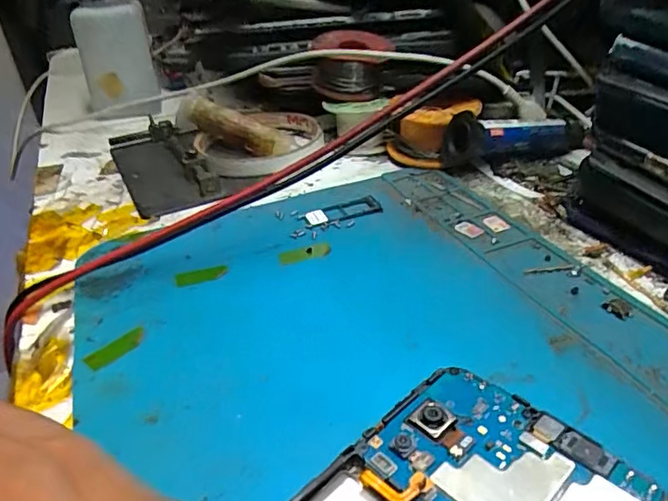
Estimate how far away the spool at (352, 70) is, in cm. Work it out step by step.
Edge pixels: (309, 47), (395, 47)
Actual size ~ 5.5 cm
Size in the image = 395 - 309 = 86 px
Focal length ~ 530 px
Depth = focal length * actual size / size in the image = 530 * 5.5 / 86 = 33.9 cm
